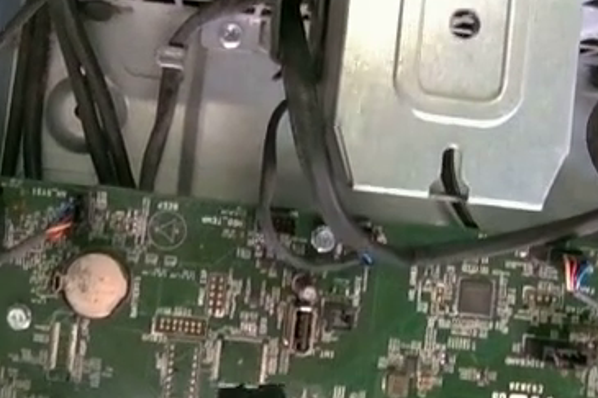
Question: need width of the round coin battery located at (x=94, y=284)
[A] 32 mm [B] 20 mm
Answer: B

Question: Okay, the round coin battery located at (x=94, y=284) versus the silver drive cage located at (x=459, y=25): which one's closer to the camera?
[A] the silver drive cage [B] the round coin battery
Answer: A

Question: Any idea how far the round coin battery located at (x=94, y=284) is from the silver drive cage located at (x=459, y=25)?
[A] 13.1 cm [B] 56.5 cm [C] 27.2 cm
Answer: A

